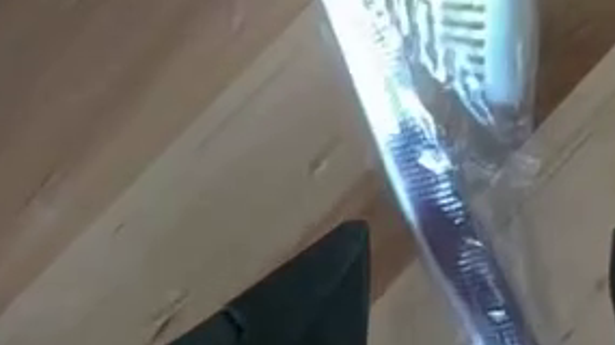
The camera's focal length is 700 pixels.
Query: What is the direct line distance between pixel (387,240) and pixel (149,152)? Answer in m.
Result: I get 0.041 metres.
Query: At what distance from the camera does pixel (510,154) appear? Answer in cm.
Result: I'd say 11.8 centimetres.
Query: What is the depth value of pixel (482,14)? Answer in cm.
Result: I'd estimate 10.0 centimetres.
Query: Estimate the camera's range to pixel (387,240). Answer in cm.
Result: About 12.0 centimetres.
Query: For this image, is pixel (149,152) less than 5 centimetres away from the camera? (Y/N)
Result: N
